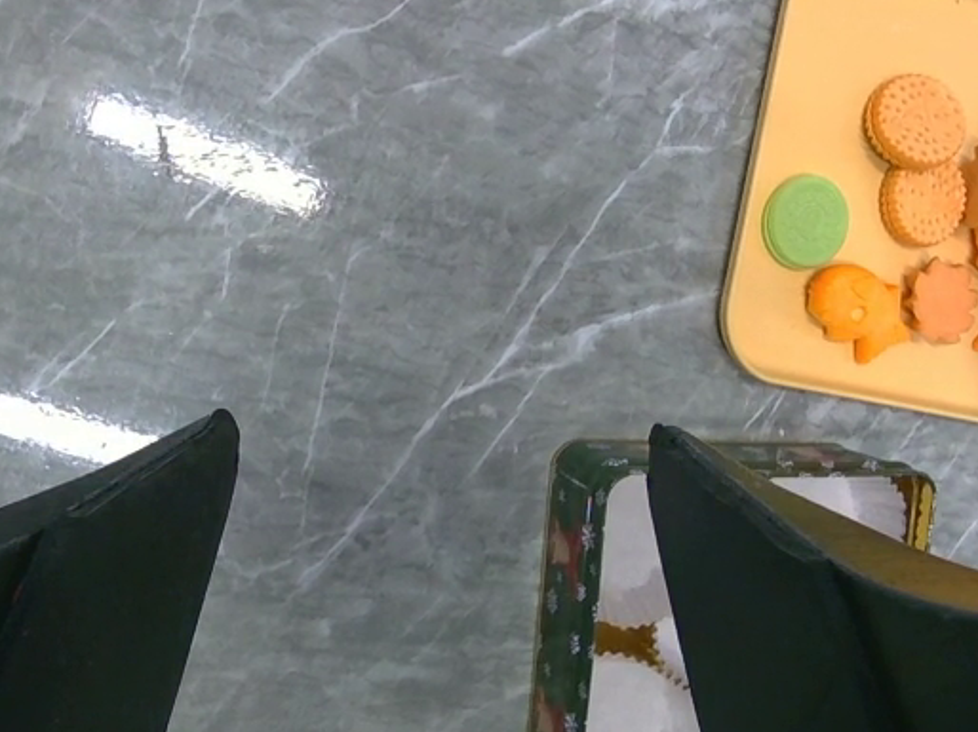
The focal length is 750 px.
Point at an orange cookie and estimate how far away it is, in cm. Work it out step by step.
Location: (914, 115)
Opposite edges: (864, 121), (963, 121)
Span in the image = 963 - 864 = 99 px
Actual span ~ 4.8 cm
Depth = focal length * actual span / span in the image = 750 * 4.8 / 99 = 36.4 cm
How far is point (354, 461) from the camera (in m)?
0.32
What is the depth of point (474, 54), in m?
0.32
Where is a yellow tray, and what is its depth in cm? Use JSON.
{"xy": [876, 10], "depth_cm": 36.9}
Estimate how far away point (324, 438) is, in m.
0.32
